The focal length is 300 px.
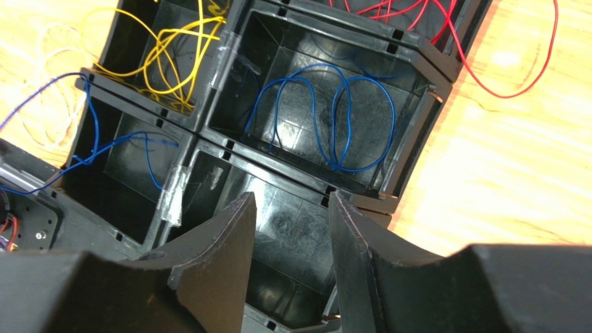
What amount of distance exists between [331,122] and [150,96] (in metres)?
0.172

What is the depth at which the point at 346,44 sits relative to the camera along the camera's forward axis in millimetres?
224

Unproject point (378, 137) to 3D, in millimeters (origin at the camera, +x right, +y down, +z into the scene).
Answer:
(83, -27, 289)

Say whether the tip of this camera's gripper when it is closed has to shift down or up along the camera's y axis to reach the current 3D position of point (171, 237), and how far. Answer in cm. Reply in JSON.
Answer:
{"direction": "down", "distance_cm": 4.8}

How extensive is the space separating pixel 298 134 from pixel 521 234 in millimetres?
224

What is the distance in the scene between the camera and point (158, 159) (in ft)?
1.138

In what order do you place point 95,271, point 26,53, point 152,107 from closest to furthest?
point 95,271 → point 152,107 → point 26,53

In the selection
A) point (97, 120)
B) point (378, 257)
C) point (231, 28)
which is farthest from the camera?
point (97, 120)

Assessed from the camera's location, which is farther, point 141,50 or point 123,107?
point 141,50

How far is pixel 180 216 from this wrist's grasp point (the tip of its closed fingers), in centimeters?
14.6

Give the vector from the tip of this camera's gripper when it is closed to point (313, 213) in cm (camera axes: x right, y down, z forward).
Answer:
(2.3, 3.3, 15.7)

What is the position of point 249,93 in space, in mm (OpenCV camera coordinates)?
(-42, -70, 292)

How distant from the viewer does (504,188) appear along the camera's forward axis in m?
0.266

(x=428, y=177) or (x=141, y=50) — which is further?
(x=141, y=50)

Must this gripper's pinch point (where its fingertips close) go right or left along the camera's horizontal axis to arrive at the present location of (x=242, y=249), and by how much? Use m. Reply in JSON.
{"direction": "left", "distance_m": 0.018}

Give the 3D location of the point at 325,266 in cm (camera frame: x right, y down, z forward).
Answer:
(3.5, 10.3, 30.6)

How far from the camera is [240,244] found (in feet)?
0.353

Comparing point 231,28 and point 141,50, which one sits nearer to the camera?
point 231,28

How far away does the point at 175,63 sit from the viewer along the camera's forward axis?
33.8cm

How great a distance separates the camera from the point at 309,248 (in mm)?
309

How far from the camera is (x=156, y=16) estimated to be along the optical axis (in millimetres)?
342

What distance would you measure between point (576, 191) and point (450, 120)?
4.66 inches

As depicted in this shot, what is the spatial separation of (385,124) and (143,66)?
0.869 feet

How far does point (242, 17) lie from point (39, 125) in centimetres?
34.7

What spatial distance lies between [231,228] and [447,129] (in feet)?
0.818

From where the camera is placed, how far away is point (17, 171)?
0.410 metres

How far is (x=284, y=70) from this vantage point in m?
0.309
